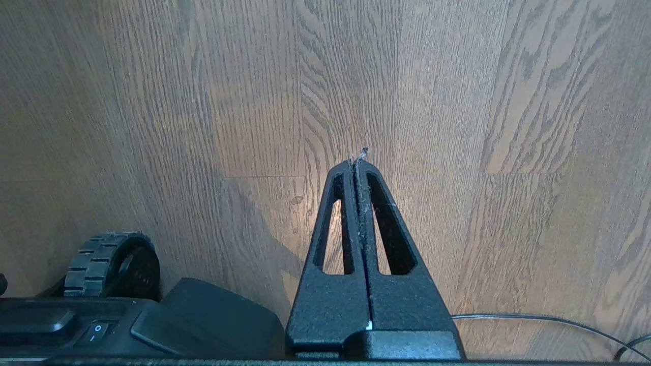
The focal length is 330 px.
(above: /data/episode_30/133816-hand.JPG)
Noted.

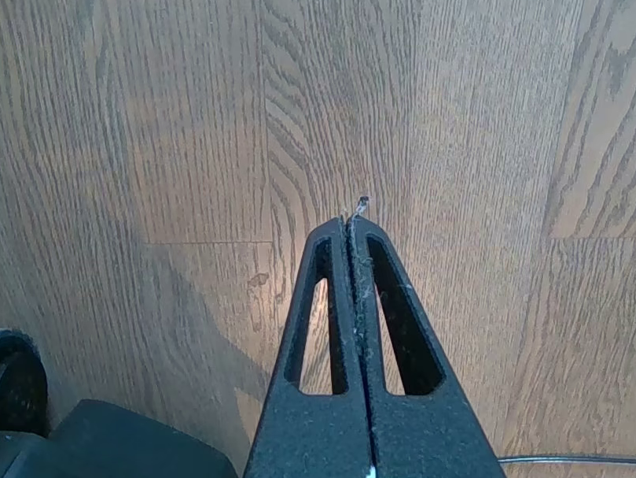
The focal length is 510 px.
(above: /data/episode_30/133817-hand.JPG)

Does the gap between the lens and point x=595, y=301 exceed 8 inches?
yes
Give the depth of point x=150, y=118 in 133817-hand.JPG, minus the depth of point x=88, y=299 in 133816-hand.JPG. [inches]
3 inches
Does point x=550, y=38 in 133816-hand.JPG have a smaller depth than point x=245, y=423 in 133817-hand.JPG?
yes
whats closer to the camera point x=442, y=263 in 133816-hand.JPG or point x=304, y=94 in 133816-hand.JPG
point x=304, y=94 in 133816-hand.JPG
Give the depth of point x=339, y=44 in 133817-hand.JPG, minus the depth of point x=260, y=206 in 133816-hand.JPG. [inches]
-4 inches
